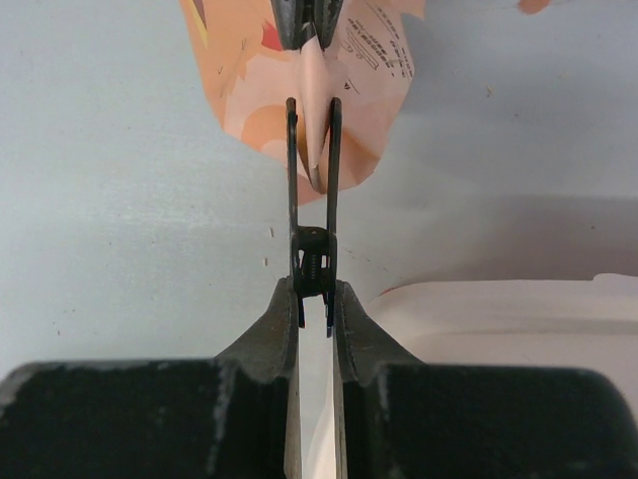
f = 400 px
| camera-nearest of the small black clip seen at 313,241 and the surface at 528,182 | the small black clip seen at 313,241 |
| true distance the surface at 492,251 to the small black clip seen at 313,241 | 0.215 meters |
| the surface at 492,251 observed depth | 0.301 meters |
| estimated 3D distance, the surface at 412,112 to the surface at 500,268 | 0.138 meters |
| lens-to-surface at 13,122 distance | 0.282 meters |
